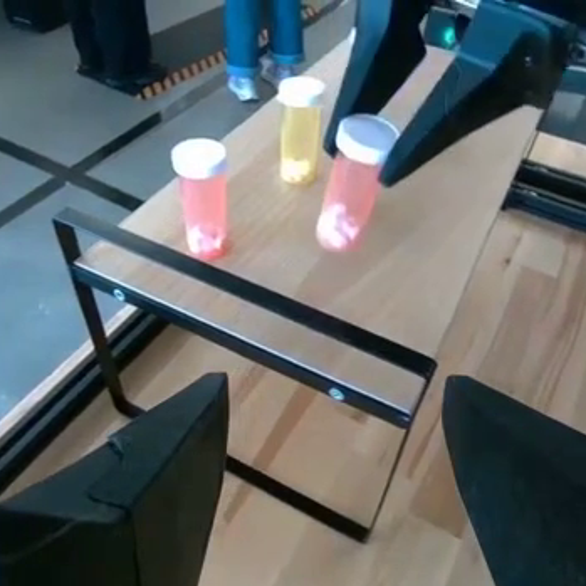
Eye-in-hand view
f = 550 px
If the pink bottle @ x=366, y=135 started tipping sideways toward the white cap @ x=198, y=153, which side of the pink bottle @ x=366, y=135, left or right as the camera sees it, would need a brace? left
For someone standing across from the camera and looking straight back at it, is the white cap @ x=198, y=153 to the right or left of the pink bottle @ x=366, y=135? right
